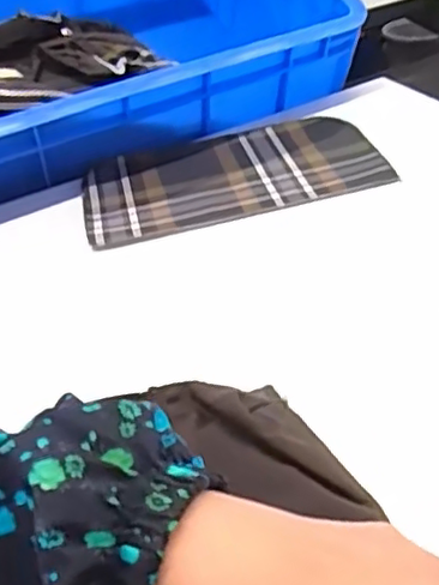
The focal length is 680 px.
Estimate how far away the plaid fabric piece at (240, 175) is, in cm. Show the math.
Endpoints: (84, 209), (372, 143)
Actual span ≈ 26.0 cm
Span in the image = √((372 − 84)² + (209 − 143)²) = 295 px
Depth = focal length × actual span / span in the image = 680 × 26.0 / 295 = 59.9 cm
